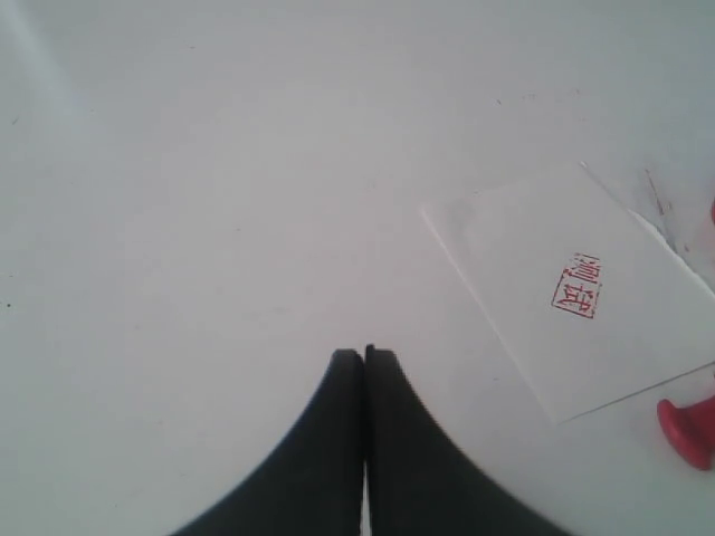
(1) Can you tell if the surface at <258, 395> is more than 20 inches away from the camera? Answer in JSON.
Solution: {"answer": false}
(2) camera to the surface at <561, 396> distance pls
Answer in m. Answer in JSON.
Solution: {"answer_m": 0.232}
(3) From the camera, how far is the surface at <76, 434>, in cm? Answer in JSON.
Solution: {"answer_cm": 23.3}
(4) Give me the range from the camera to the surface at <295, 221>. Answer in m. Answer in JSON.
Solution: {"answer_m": 0.316}
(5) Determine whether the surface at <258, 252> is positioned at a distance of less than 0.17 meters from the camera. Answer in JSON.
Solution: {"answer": false}
